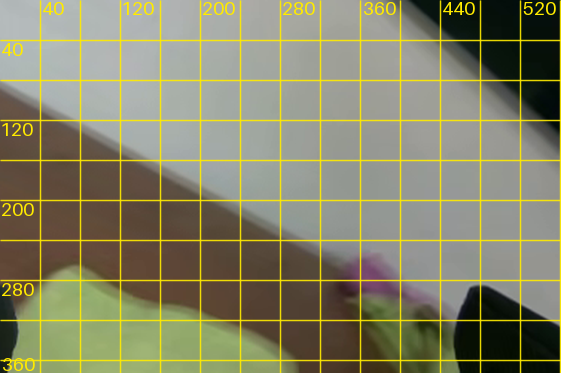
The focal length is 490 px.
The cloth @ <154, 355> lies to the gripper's left.
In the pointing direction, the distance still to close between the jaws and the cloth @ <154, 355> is 20.3 centimeters.
